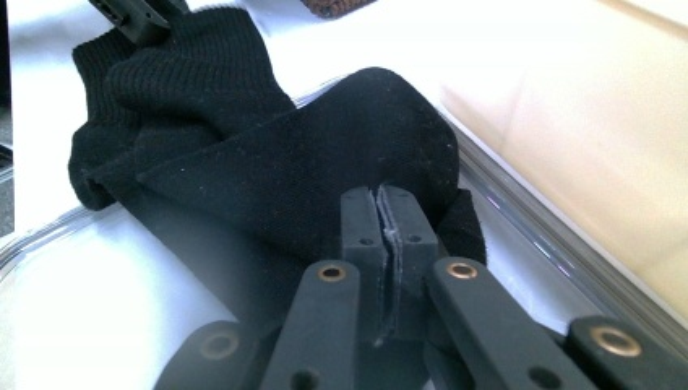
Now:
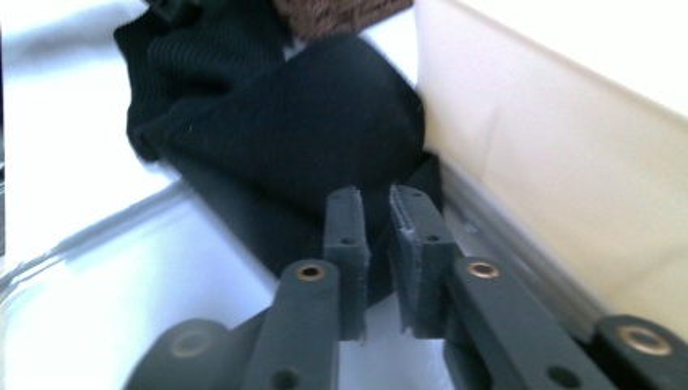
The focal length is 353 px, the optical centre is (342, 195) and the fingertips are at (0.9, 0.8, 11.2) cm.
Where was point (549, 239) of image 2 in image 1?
[576, 211]
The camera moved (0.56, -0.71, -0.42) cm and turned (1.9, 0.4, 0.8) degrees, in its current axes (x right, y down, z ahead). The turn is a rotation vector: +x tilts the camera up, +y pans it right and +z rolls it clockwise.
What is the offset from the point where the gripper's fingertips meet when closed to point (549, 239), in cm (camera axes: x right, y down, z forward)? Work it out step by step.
Same point in image 1: (576, 211)
Lens distortion: small
With the camera's turn undone = (576, 211) rotated by (-1.9, -0.4, -0.8) degrees = (573, 219)
Parallax in x = 573 - 549 = 24 px
Pixels from centre = 573 - 342 = 231 px
Depth = (focal length × move right - pixels from centre × move ahead) / parallax = (353 × 0.56 - 231 × (-0.42)) / 24 = (197.68 - (-97.02)) / 24 = 294.7 / 24 = 12.3 cm
Right of the camera = (x - centre x) × depth / focal length = (549 - 342) × 12.3 / 353 = 7.2 cm
Down from the camera = (y - centre y) × depth / focal length = (239 - 195) × 12.3 / 353 = 1.5 cm
From the fingertips = (right, down, depth) - fingertips = (7.2, 1.5, 12.3) - (0.9, 0.8, 11.2) = (6.3, 0.7, 1.1) cm
Is that point where the fingertips would close? no
